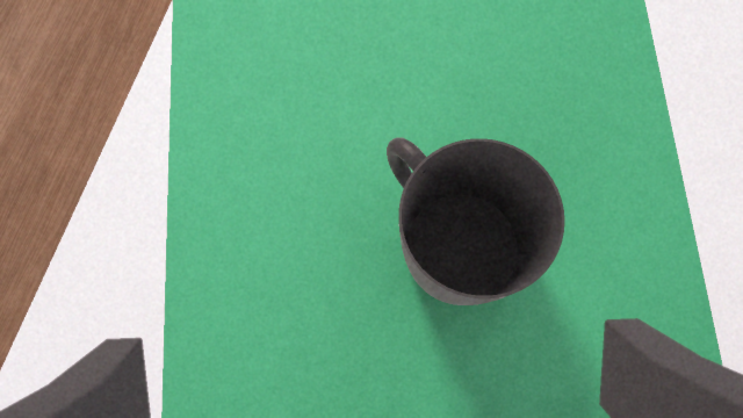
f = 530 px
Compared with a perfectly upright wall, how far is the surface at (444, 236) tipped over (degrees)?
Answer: 90
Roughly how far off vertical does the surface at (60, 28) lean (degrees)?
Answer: 0
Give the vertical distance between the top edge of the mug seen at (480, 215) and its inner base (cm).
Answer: 9.0
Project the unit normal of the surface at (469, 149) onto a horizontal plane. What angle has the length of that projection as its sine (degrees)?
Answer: 90
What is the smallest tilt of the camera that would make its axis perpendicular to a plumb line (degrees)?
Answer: 76
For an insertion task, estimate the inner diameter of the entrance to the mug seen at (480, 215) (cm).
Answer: 7.3
